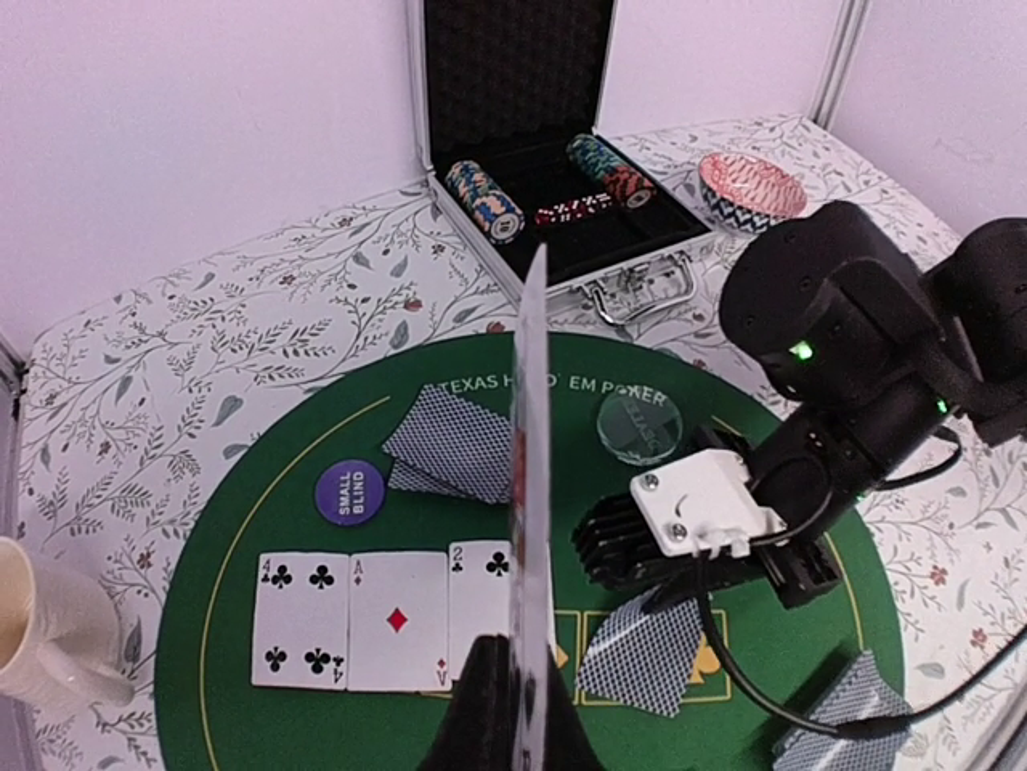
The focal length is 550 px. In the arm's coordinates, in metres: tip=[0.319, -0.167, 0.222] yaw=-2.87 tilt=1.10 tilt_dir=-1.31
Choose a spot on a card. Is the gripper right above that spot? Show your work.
Card: pixel (397, 587)
Going straight down, the gripper lands at: (499, 712)
Error right in the image ≈ -0.061 m
Error up in the image ≈ 0.072 m
Image right, in the arm's axes = (cos(yaw), sin(yaw)) = (cos(-2.87), sin(-2.87)) = (-0.963, -0.268)
Image up, in the arm's axes = (-sin(yaw), cos(yaw)) = (0.268, -0.963)
Move = error right × image right + error up × image up = -0.061 × (-0.963, -0.268) + 0.072 × (0.268, -0.963) = (0.078, -0.053) m
Goal = tip + move = (0.319, -0.167) + (0.078, -0.053) = (0.397, -0.220) m
Distance to move = √(0.078² + (-0.053)²) = 0.094 m
Lined up (within 0.02 m)? 0.094 ≥ 0.02, so no
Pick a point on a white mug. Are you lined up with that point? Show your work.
White mug: pixel (58, 619)
Going straight down, the gripper lands at: (499, 712)
Error right in the image ≈ -0.252 m
Error up in the image ≈ 0.008 m
Image right, in the arm's axes = (cos(yaw), sin(yaw)) = (cos(-2.87), sin(-2.87)) = (-0.963, -0.268)
Image up, in the arm's axes = (-sin(yaw), cos(yaw)) = (0.268, -0.963)
Move = error right × image right + error up × image up = -0.252 × (-0.963, -0.268) + 0.008 × (0.268, -0.963) = (0.245, 0.060) m
Goal = tip + move = (0.319, -0.167) + (0.245, 0.060) = (0.564, -0.107) m
Distance to move = √(0.245² + 0.060²) = 0.252 m
Lined up (within 0.02 m)? 0.252 ≥ 0.02, so no
